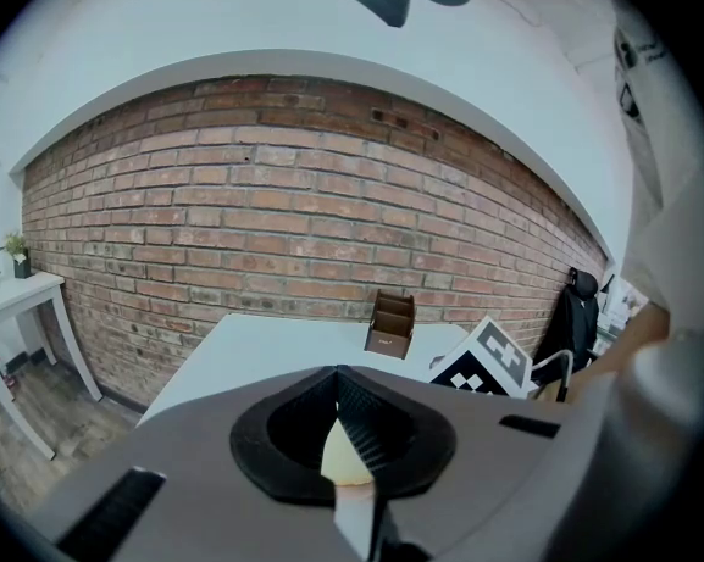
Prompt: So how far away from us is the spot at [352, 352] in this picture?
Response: about 41.5 cm

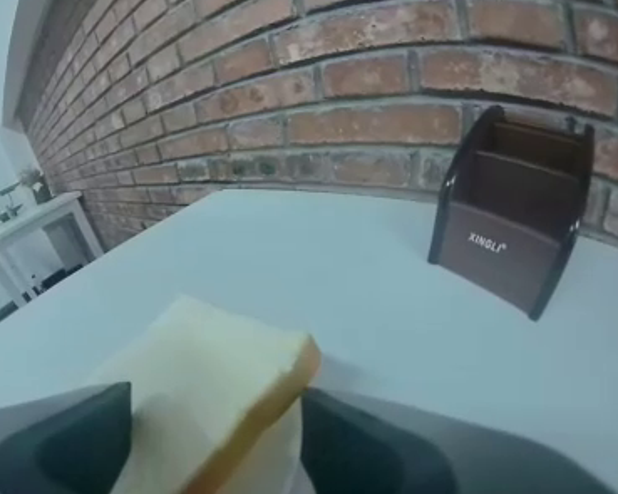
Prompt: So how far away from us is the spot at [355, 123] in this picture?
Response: about 33.3 cm

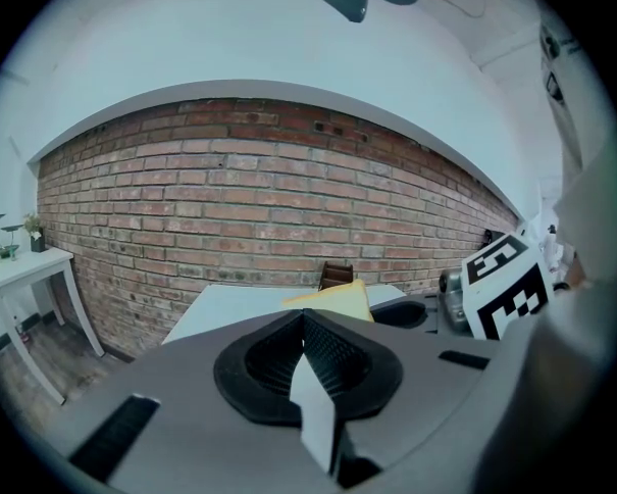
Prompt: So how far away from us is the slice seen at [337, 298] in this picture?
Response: about 17.0 cm

